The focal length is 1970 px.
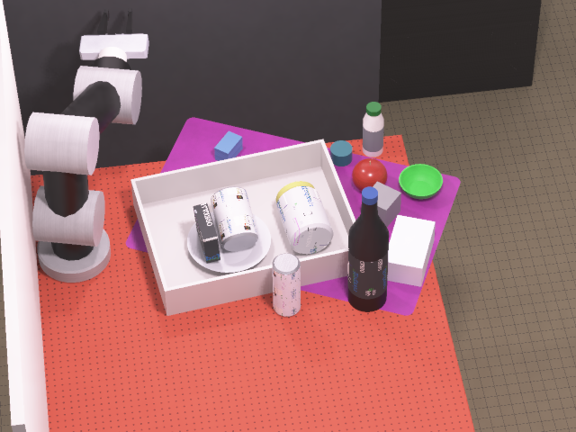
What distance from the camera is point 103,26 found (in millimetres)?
4077

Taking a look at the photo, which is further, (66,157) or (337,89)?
(337,89)

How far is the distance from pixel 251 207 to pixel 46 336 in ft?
1.657

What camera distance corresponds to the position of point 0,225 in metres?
3.205

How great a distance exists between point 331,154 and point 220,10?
42.6cm

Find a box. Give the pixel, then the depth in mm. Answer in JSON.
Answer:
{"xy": [409, 250], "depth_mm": 3830}

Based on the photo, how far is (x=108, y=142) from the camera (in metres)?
4.468

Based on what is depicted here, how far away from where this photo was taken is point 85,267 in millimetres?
3842

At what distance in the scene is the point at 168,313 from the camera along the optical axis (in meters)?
3.800

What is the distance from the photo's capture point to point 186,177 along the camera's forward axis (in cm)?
397.0

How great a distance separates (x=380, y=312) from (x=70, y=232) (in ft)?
2.014

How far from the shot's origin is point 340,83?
14.534 ft

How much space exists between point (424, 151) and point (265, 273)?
151.1cm

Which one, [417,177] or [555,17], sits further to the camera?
[555,17]

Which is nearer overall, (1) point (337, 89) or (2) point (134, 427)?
(2) point (134, 427)

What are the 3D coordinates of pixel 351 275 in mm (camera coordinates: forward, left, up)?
(3748, -120, -114)

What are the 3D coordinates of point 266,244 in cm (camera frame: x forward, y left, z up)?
(389.2, 4.2, -5.6)

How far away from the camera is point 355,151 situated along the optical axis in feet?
13.403

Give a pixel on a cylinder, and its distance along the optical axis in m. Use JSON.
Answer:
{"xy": [341, 153], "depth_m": 4.041}
